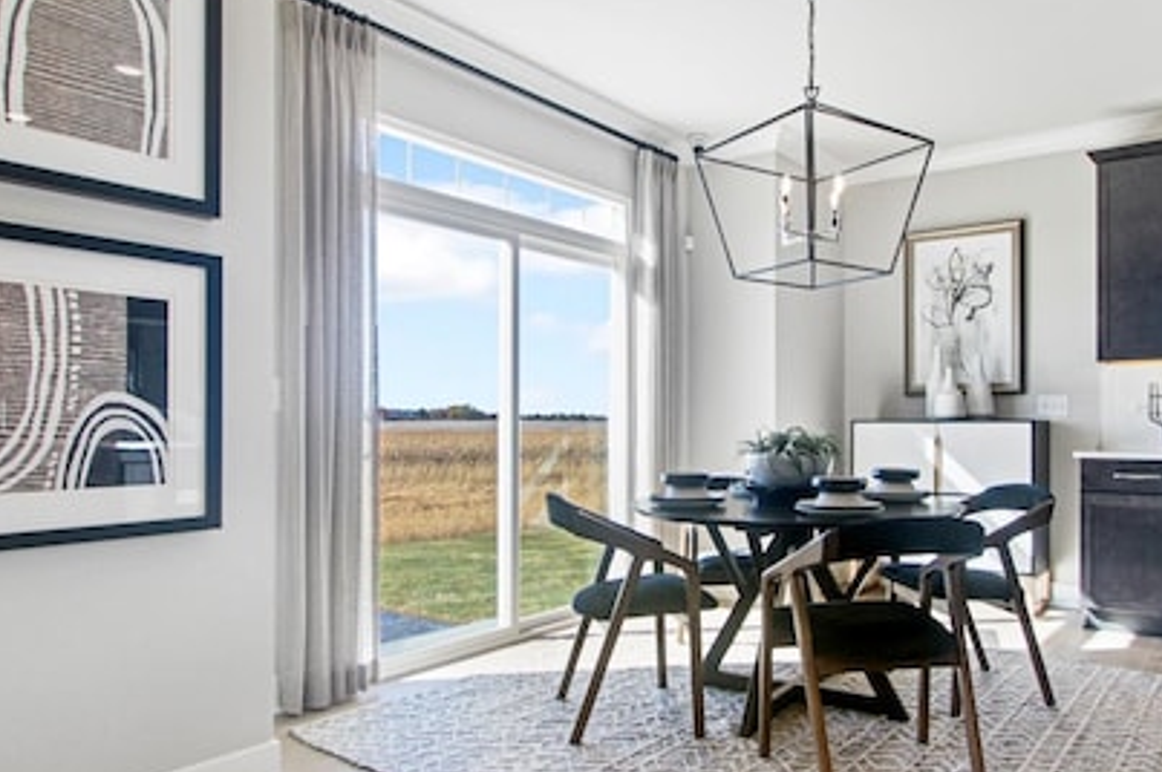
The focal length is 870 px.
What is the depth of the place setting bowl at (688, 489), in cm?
337.5
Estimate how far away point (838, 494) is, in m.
2.936
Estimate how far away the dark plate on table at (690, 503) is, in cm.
316.7
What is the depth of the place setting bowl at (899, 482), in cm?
348.1
